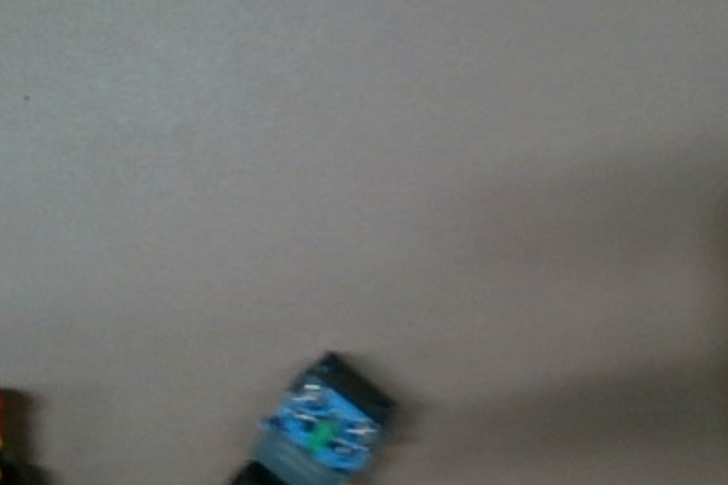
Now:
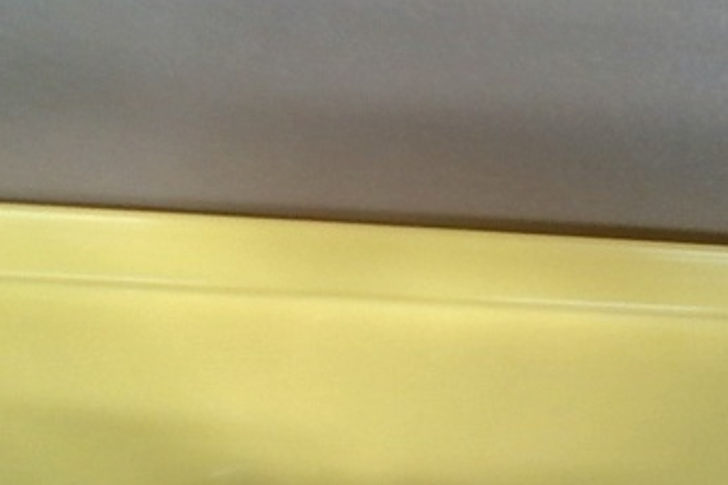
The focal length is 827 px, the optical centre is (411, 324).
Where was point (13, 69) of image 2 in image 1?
out of view
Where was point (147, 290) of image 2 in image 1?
out of view
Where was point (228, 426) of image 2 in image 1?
out of view
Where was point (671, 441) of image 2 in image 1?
out of view
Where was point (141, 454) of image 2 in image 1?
out of view
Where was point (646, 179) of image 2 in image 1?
out of view
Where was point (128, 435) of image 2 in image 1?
out of view
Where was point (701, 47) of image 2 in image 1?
out of view
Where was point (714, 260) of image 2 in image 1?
out of view
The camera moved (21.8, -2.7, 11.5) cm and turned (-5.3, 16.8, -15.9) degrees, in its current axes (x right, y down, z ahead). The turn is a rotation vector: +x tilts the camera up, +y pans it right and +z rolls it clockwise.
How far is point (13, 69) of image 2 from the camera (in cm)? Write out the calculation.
Match in image 1: out of view, so can't triangulate
Depth ≈ 17.1 cm
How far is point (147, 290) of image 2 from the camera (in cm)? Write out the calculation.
Match in image 1: out of view, so can't triangulate
Depth ≈ 18.9 cm
